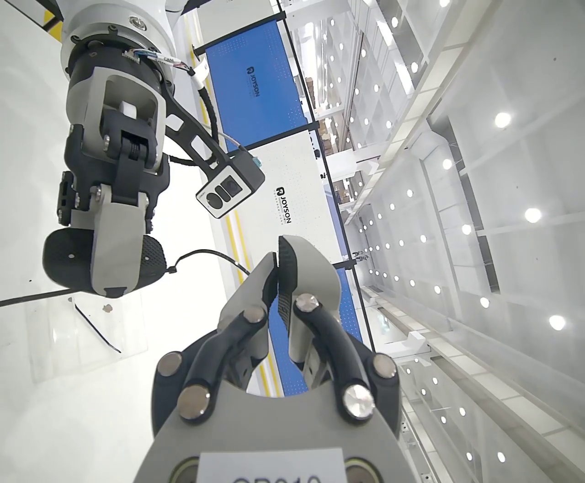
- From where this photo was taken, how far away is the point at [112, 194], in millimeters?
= 130
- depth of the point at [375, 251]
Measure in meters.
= 5.60
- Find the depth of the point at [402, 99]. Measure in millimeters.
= 3191
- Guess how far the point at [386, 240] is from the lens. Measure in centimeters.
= 543
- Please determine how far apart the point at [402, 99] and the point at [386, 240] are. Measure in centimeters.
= 317
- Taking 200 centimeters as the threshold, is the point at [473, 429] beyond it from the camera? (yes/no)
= yes
